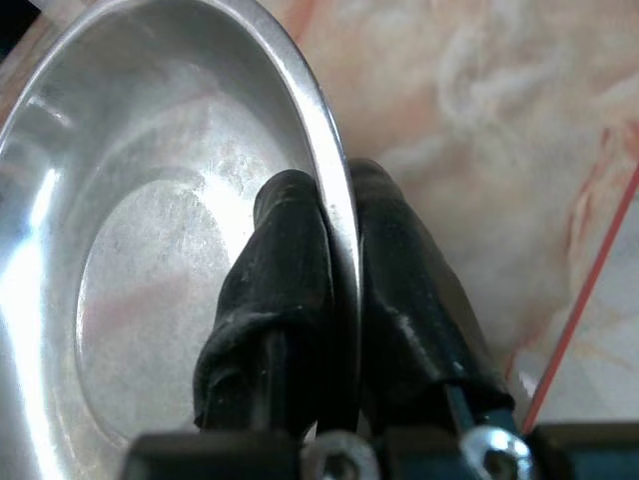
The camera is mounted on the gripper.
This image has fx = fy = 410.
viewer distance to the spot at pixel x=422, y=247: 6.2 cm
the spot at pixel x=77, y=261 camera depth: 16.6 cm
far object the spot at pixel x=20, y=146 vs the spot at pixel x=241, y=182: the spot at pixel x=20, y=146
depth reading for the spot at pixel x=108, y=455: 13.6 cm
